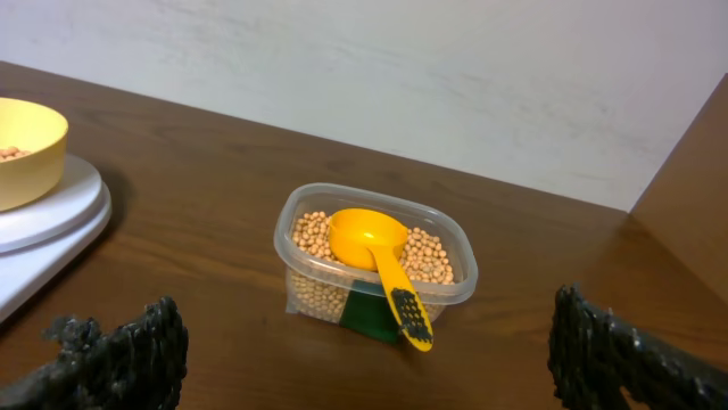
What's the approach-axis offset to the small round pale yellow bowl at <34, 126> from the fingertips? Roughly 22.7 cm ahead of the tips.
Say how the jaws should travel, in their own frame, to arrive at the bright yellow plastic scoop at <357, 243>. The gripper should go 0.3 cm to the left, 7.4 cm down and 17.3 cm forward.
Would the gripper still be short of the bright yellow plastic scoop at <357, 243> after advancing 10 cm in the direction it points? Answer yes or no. Yes
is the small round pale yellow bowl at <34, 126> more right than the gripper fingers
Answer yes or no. No
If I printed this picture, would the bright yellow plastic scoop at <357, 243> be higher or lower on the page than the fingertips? In the picture, the bright yellow plastic scoop at <357, 243> appears higher than the fingertips.
